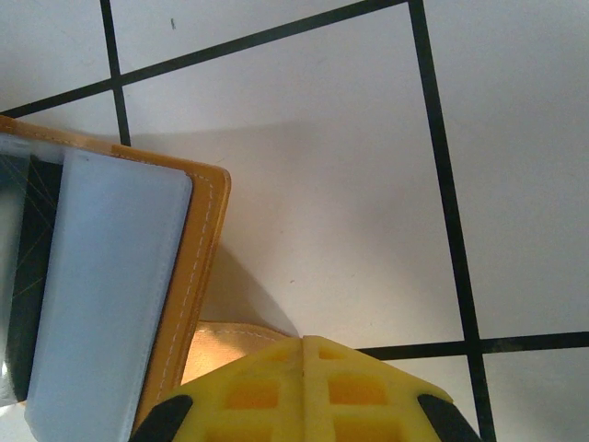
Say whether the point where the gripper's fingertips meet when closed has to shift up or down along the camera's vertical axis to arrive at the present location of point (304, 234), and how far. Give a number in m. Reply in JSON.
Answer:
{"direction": "up", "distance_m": 0.032}

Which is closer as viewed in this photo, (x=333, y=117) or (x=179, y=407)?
(x=179, y=407)

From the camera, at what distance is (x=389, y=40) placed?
10.3 cm

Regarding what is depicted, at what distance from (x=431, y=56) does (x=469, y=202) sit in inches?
1.64

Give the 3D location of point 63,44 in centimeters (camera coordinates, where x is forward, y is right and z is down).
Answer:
(13.0, -8.3, -6.5)

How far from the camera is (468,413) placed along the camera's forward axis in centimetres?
10.0

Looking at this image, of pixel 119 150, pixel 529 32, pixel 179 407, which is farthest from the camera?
pixel 119 150

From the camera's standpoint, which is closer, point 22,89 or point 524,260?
point 524,260

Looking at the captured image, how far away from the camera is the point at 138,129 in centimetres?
12.3

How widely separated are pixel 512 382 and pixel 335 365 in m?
0.057

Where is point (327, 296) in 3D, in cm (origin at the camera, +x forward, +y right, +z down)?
(10.9, 1.0, 2.1)

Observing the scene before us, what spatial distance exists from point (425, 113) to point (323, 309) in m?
0.063

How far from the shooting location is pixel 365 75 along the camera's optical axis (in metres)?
0.105

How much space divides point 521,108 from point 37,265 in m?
0.144

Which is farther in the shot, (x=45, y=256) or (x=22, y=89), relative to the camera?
(x=22, y=89)

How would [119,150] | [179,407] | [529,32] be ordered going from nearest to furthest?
[179,407], [529,32], [119,150]

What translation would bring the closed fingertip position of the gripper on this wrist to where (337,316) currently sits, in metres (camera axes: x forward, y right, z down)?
(0.015, 0.011, -0.007)

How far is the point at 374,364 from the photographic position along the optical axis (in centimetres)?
7.4

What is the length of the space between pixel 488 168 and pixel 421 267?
32mm

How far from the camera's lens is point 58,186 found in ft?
0.351

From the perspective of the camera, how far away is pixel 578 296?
9.3 cm

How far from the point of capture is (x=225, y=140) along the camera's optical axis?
116 millimetres

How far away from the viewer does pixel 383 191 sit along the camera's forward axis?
0.104 m

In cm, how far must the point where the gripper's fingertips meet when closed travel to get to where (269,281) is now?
2.8

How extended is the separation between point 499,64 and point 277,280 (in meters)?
0.086

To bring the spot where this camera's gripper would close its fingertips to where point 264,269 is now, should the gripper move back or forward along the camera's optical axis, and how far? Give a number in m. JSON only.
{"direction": "forward", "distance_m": 0.020}

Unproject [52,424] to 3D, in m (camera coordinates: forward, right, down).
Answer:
(0.109, -0.073, 0.061)
